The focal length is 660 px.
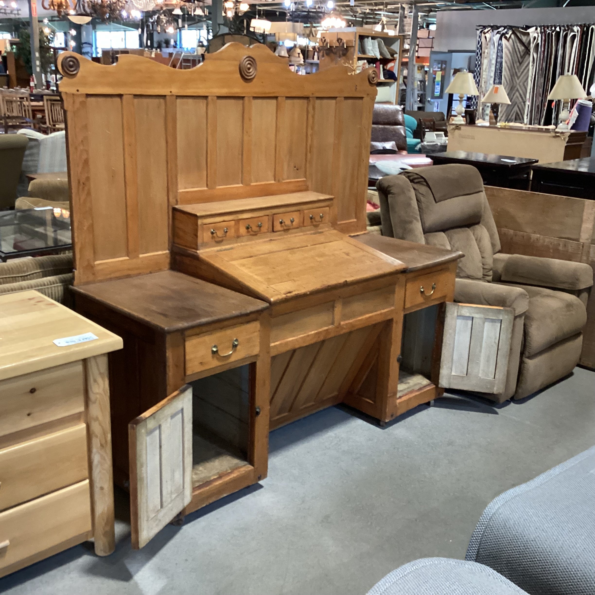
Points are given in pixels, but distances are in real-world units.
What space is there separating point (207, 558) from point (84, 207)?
126 cm

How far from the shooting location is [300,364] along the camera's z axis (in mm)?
2771

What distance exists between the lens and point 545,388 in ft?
11.7

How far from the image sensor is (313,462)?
2746 mm

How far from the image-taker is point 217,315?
2.14 m

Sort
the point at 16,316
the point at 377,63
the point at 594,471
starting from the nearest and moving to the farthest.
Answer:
the point at 594,471, the point at 16,316, the point at 377,63

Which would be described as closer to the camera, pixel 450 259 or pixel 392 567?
pixel 392 567

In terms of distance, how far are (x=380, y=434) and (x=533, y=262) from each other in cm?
140

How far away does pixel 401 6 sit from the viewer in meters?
13.8

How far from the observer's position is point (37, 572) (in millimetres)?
2045

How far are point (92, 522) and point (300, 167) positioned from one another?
66.7 inches

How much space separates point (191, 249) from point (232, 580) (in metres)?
1.17

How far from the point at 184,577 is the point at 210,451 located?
575 mm

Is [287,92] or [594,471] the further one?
[287,92]

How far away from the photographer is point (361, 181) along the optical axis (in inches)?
126

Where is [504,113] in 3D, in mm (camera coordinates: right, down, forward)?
(2754, -2441, 8750)

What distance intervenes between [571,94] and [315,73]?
4.42m

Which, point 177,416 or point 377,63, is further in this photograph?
point 377,63

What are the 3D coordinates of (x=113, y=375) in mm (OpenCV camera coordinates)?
(-661, 279, 2363)

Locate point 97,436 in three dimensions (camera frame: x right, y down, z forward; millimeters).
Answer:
(-606, 423, 1998)

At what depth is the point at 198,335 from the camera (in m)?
2.12

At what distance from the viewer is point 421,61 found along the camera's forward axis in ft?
60.9

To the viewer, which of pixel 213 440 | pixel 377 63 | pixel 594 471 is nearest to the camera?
pixel 594 471
